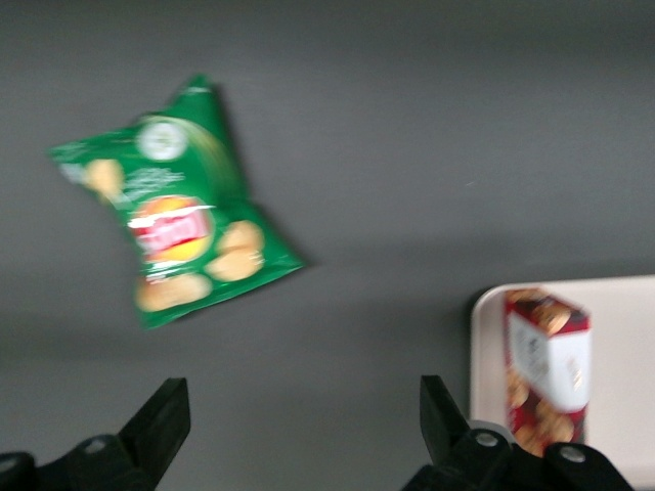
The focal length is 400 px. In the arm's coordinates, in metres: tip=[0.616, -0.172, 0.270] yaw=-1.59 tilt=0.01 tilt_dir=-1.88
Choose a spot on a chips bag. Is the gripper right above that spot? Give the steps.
Chips bag: at (175, 235)
Going straight down, the gripper lands at: (315, 258)
Gap right in the image ≈ -0.132 m
Gap up in the image ≈ 0.031 m
Image right, in the arm's axes = (cos(yaw), sin(yaw)) = (cos(-1.59), sin(-1.59)) = (-0.019, -1.000)
Image up, in the arm's axes = (-sin(yaw), cos(yaw)) = (1.000, -0.019)
Move = gap right × image right + gap up × image up = -0.132 × (-0.019, -1.000) + 0.031 × (1.000, -0.019) = (0.034, 0.131) m
New position = tip + move = (0.616, -0.172) + (0.034, 0.131) = (0.650, -0.041) m
Distance to move = √(0.034² + 0.131²) = 0.135 m
Lined up (within 0.02 m)? 0.135 ≥ 0.02, so no
